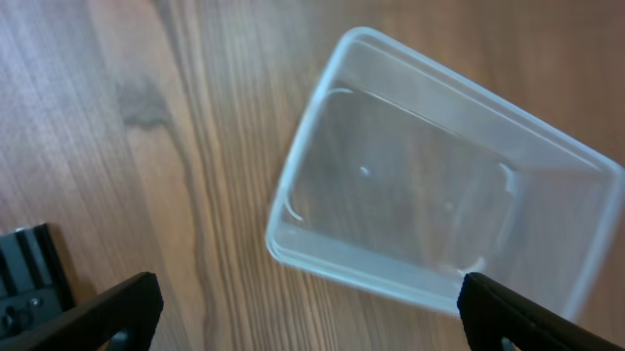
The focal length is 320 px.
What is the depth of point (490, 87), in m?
0.367
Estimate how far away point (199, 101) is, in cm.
29.7
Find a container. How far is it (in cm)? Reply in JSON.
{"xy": [437, 188], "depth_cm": 36.3}
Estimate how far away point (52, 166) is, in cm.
27.6
